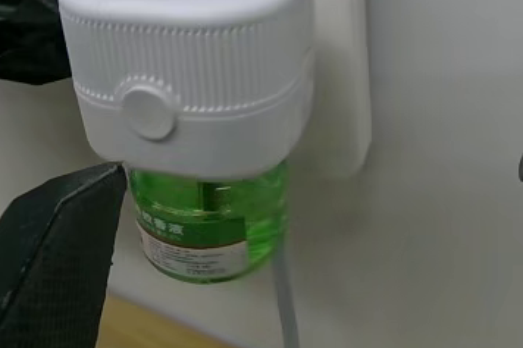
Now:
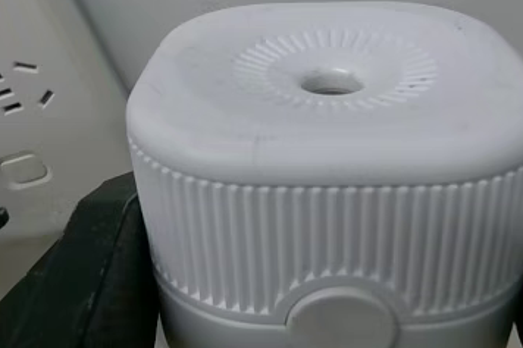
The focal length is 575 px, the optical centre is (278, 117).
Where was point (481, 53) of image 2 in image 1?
moved
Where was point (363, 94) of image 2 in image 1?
moved
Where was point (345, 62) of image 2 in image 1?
moved
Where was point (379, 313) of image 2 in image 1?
moved
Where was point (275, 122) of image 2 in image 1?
moved
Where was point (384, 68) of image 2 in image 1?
moved
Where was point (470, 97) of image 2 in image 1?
moved
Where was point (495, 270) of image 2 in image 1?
on the gripper
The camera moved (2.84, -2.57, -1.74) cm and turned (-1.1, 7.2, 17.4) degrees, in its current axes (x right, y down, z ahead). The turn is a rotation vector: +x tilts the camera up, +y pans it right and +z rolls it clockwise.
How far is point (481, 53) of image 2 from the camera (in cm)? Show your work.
Same point in image 1: it moved, so can't triangulate
Estimated depth ≈ 8.3 cm
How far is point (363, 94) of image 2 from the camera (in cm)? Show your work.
Same point in image 1: it moved, so can't triangulate
Estimated depth ≈ 7.4 cm
